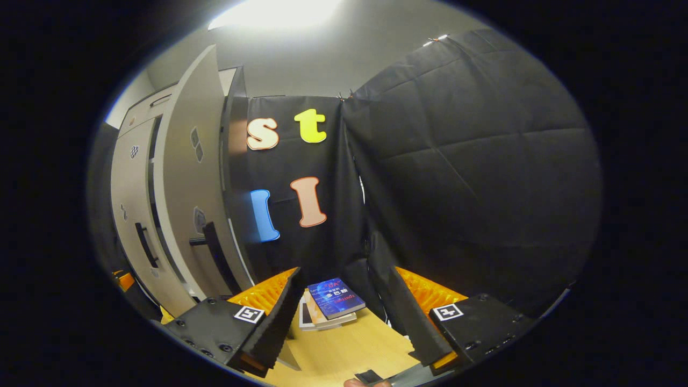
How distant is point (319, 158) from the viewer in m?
1.01

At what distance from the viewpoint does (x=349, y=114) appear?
1.01 meters

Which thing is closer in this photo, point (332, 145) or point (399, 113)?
point (399, 113)

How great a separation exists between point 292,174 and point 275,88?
74.5cm

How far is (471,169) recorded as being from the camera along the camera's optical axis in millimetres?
435

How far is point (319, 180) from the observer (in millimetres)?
1006

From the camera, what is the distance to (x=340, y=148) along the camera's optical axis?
3.497ft

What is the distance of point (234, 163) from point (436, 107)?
686mm

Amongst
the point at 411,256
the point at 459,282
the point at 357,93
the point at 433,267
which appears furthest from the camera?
the point at 357,93

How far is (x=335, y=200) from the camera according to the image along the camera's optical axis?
41.23 inches

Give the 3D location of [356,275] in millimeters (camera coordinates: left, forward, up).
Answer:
(-69, 1008, -566)

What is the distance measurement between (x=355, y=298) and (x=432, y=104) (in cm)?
89.1

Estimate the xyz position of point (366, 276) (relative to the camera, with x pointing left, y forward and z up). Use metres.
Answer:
(-0.136, 0.988, -0.567)

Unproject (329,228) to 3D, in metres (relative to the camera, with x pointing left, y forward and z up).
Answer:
(0.097, 1.021, -0.212)

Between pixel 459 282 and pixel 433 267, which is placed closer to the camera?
pixel 459 282

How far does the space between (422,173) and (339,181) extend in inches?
21.53

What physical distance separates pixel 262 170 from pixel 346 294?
0.80 m

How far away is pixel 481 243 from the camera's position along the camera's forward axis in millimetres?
431

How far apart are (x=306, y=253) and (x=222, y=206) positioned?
727 millimetres

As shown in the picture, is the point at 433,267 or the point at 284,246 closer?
the point at 433,267

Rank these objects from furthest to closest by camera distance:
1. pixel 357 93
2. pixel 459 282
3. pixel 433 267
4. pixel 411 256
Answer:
1. pixel 357 93
2. pixel 411 256
3. pixel 433 267
4. pixel 459 282

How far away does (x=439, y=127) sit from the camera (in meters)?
0.50

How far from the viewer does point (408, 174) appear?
68.5cm
